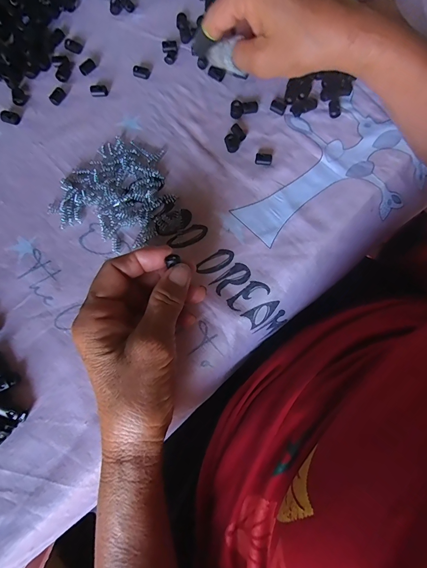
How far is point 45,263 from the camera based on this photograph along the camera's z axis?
0.888 feet

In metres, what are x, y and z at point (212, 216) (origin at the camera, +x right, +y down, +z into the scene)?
(-0.001, -0.061, 0.286)

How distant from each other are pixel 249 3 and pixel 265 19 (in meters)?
0.02

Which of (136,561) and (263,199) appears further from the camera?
(263,199)

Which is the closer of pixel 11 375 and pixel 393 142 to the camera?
pixel 11 375

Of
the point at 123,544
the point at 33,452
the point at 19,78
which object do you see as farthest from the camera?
the point at 19,78

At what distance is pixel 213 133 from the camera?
0.30 m

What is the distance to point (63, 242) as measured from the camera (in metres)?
0.28

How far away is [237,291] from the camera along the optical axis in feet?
0.88

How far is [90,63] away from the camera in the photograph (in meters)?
0.32

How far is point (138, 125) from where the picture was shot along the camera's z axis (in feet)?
1.01

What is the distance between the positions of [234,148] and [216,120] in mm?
37

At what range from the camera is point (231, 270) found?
0.895ft

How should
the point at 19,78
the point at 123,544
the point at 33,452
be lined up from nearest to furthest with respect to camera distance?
the point at 123,544 → the point at 33,452 → the point at 19,78

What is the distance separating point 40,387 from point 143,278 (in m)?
0.12

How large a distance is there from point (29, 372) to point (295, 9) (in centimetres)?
33.1

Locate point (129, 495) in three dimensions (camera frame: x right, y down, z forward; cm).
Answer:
(-4.7, 11.8, 17.8)

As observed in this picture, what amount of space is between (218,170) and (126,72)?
0.471ft

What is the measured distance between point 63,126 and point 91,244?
0.13 m

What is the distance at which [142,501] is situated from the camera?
18.2 centimetres

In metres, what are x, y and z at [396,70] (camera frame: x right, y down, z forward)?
(0.134, -0.156, 0.233)

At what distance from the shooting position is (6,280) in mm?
265
